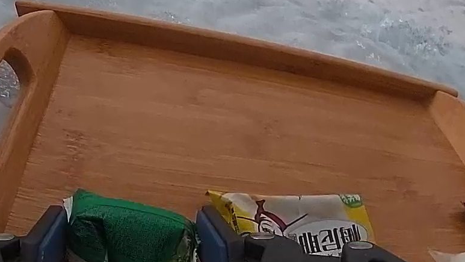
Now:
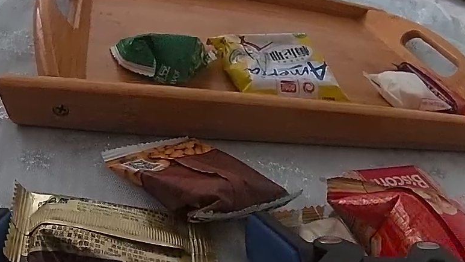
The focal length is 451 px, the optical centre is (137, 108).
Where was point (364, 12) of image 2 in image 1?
[431, 94]
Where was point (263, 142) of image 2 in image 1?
out of view
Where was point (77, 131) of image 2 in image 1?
out of view
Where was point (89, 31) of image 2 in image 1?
[31, 151]
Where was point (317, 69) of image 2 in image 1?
out of view
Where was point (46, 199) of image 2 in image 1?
out of view
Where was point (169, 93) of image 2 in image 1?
out of view
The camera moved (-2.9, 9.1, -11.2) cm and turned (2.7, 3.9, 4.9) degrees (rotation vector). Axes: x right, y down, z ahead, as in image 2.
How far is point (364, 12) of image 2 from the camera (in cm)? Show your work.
Match in image 1: (431, 94)
Lens distortion: too large to triangulate
Estimated depth ≈ 46.5 cm
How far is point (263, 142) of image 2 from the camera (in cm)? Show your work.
Match in image 1: out of view, so can't triangulate
Estimated depth ≈ 23.5 cm
